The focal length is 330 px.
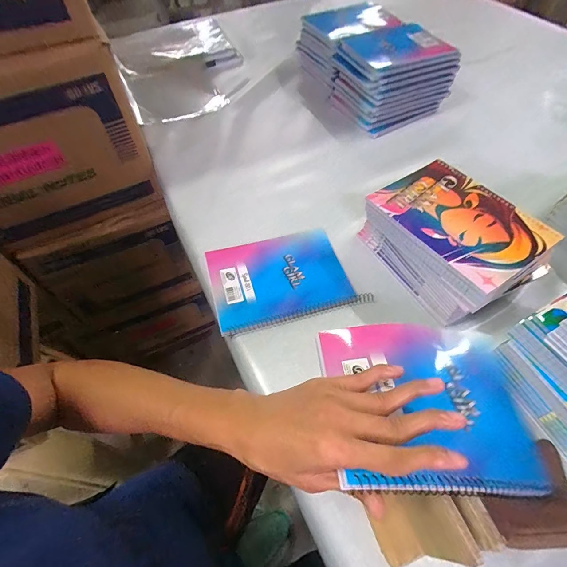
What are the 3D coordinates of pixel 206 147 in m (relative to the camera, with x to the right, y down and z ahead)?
(-0.165, -0.291, 0.715)

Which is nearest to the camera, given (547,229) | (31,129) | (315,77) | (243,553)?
(547,229)

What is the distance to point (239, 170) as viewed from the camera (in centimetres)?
66.3

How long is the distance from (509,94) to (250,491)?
1.051 m

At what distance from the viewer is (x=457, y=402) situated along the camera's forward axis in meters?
0.294

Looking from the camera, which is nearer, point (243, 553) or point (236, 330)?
point (236, 330)

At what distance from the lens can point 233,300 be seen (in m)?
0.478

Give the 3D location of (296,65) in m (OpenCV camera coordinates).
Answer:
(0.032, -0.558, 0.856)

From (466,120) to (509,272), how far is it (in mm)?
534

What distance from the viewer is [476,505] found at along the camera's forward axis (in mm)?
253

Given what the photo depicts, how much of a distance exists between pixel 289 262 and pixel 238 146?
0.346 m

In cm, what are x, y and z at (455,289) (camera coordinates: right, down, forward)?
(21.0, 0.7, 40.9)

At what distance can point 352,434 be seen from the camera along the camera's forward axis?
22.7 cm

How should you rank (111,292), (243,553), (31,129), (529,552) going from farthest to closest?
(111,292) > (243,553) > (31,129) > (529,552)

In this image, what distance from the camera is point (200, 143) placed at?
0.708m

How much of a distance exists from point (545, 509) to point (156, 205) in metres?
0.780

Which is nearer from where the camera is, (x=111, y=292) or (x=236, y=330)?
(x=236, y=330)

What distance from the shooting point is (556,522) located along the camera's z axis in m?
0.320

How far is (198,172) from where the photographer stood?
670 mm

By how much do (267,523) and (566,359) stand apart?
0.871 metres

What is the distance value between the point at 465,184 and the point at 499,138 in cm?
36.3

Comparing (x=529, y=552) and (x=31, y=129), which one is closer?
(x=529, y=552)

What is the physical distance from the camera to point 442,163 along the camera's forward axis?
50.1 cm
